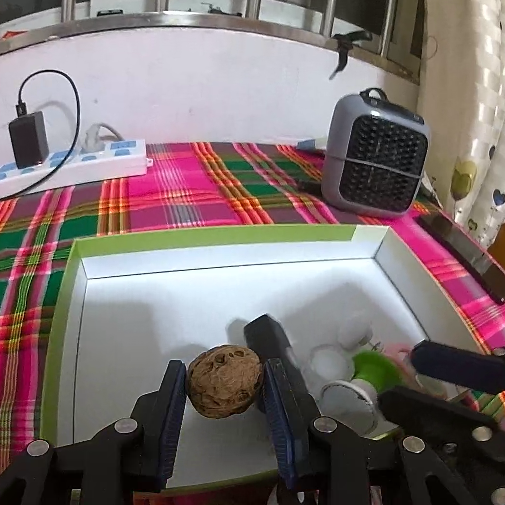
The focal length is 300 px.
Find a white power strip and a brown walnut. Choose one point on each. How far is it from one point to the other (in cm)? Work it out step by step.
White power strip: at (69, 169), depth ≈ 29.6 cm
Brown walnut: at (223, 384), depth ≈ 10.4 cm
Difference in the image plane ≈ 25.4 cm
Depth difference = 29.6 − 10.4 = 19.2 cm
Distance = √(difference in the image plane² + depth difference²) = √(25.4² + 19.2²) = 31.8 cm
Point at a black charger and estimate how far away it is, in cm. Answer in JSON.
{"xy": [29, 139], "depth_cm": 26.8}
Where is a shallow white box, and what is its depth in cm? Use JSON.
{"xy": [223, 249], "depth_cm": 20.3}
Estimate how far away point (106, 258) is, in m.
0.19
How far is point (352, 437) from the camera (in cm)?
7.0
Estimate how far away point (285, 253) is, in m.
0.22
